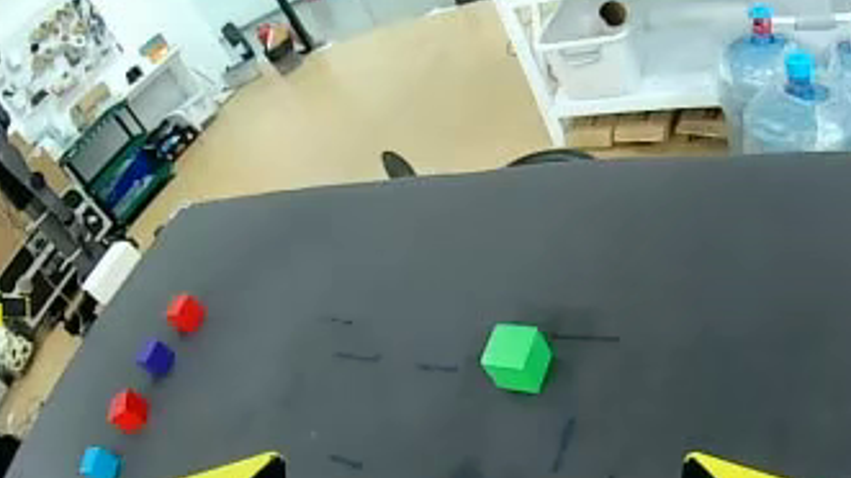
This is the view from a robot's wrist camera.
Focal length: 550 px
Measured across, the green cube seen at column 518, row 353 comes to 4.0cm.
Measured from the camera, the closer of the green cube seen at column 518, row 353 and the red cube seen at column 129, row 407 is the green cube.
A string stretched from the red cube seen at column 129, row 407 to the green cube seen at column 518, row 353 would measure 42.4cm.
